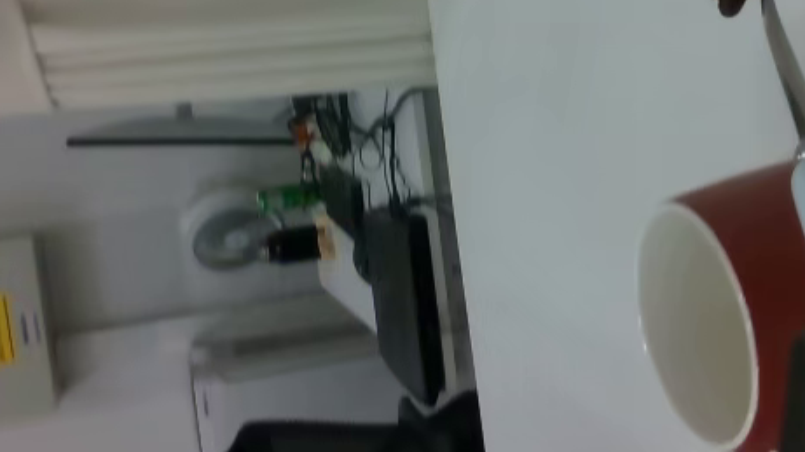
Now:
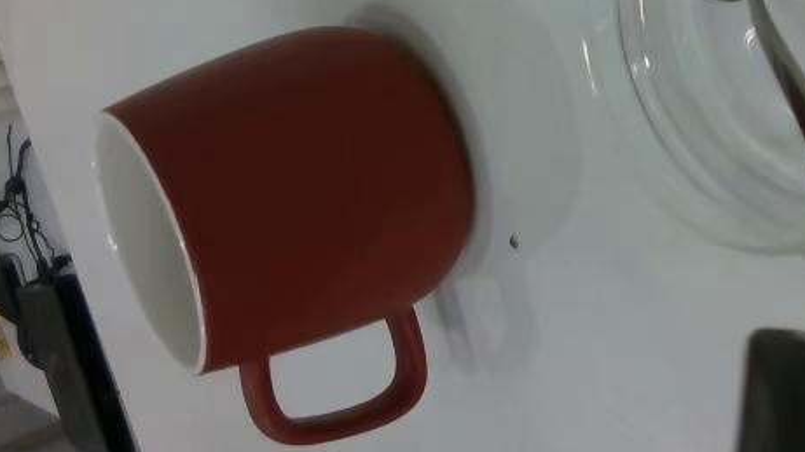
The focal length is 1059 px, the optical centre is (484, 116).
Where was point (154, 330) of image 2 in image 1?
[664, 392]
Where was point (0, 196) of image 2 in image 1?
[366, 127]
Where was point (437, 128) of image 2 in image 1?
out of view
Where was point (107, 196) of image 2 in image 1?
[641, 263]
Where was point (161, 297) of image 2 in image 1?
[673, 363]
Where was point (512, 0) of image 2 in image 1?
out of view
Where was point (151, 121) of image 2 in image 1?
[729, 230]
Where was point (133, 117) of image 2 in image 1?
[712, 222]
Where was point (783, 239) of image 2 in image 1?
out of view
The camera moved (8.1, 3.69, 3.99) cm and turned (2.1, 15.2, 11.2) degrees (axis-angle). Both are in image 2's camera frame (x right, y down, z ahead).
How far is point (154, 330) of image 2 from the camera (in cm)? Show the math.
Match in image 1: (664, 392)
Lens distortion: small
Without the rotation = (664, 392) rotated by (-2.1, -15.2, -11.2) degrees = (437, 416)
Shift in x = 437 - 154 = 283 px
Pixels from centre = 437 - 484 = -47 px
Depth = (focal length * move right - pixels from centre * move ahead) / shift = (1059 * 8.1 - (-47) * 3.99) / 283 = (8577.9 - (-187.53)) / 283 = 8765.43 / 283 = 31.0 cm
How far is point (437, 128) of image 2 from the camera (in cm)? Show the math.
Match in image 1: out of view, so can't triangulate
Depth ≈ 30.2 cm
